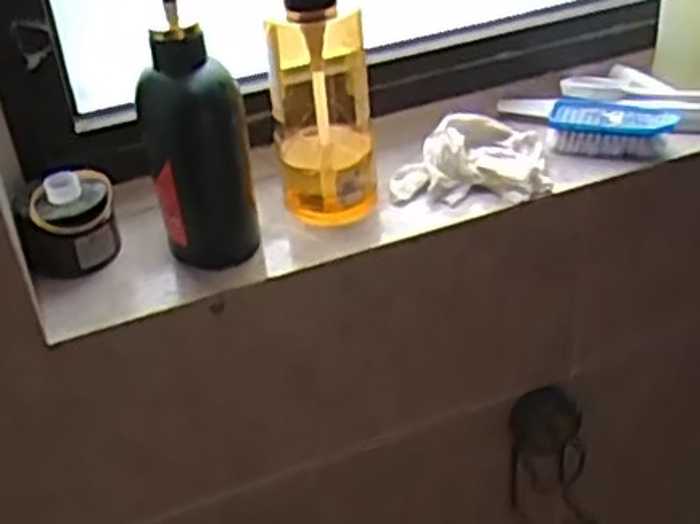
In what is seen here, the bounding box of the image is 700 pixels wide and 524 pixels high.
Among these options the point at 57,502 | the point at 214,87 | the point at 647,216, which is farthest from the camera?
the point at 647,216

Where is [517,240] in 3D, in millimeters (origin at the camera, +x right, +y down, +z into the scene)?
(123, -16, 716)

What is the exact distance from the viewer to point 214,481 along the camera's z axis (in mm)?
722

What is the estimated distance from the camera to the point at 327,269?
2.184 feet

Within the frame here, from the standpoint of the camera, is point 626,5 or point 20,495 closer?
point 20,495

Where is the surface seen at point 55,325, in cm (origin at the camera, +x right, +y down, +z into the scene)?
(-18.9, 4.1, 63.0)

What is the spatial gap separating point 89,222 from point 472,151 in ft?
0.936

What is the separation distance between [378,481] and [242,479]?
0.508 feet

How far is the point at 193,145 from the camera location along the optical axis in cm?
63.5

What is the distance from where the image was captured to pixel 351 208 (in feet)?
2.375

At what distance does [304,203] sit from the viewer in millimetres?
722

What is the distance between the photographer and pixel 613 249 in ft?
2.599

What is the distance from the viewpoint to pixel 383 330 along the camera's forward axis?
69.9 cm

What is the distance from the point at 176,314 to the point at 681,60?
0.539m

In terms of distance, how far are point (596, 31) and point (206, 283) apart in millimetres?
416

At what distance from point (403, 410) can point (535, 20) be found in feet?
1.130

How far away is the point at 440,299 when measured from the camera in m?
0.694

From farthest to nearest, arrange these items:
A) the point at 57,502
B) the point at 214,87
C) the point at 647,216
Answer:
the point at 647,216
the point at 57,502
the point at 214,87

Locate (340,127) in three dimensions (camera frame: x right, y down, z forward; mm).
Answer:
(-7, -98, 714)

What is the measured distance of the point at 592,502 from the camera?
101.8 cm

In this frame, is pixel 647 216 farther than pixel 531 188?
Yes

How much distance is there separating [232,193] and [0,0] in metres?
0.191

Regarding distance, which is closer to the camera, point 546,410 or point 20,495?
point 20,495
